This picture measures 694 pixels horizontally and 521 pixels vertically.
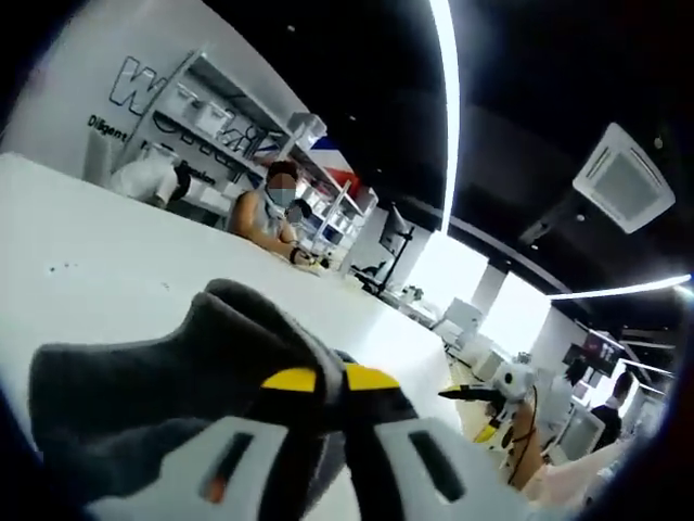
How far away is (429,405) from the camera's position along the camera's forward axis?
1.407 ft

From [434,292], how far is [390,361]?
5327mm

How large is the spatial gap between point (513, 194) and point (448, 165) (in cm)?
130.5

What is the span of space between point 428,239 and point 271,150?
4.557 meters

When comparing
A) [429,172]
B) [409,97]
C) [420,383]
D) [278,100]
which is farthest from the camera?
[429,172]

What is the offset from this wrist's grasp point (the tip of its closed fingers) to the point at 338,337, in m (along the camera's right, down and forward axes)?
(0.002, 0.162, 0.476)

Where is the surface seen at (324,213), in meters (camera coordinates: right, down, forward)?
(-0.245, -0.792, 3.842)

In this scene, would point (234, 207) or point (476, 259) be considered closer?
point (234, 207)

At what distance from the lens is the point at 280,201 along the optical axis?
1546 mm

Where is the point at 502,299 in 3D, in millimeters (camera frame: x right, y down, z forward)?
(4276, 1029, 4762)

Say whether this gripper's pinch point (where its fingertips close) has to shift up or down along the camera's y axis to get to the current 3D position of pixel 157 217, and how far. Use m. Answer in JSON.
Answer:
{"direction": "up", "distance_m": 0.196}

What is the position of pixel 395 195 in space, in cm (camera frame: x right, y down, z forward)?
(139.2, -157.7, 537.8)

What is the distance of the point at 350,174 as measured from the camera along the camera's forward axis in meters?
5.012

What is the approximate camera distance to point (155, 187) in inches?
39.16

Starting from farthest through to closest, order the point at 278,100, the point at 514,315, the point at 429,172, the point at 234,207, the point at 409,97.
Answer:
the point at 514,315 > the point at 429,172 > the point at 278,100 > the point at 409,97 > the point at 234,207

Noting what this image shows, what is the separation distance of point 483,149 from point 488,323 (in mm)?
4473

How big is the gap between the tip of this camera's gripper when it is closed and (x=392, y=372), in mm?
496

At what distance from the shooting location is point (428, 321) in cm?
332.7

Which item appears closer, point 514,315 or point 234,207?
point 234,207

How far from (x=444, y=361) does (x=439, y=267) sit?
5053mm

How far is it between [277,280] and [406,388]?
54.8 cm

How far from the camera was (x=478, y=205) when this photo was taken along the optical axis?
11.928 feet

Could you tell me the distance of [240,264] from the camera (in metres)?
0.709

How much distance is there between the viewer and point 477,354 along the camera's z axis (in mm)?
4589

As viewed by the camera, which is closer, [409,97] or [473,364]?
[409,97]

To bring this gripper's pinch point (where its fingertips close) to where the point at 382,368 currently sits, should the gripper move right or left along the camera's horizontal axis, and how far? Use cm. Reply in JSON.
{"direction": "right", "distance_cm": 11.4}

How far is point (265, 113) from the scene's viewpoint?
1.928 metres
